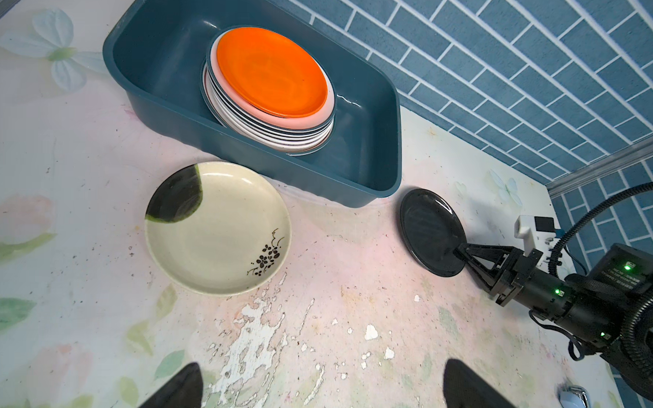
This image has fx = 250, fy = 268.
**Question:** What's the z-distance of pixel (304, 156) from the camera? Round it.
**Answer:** Around 0.38 m.

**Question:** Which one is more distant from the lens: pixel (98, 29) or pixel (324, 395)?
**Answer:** Pixel (98, 29).

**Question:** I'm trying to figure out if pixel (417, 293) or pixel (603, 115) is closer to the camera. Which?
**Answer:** Pixel (417, 293).

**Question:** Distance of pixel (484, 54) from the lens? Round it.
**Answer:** Around 0.51 m.

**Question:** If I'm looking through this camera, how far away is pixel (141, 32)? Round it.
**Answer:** Around 0.29 m.

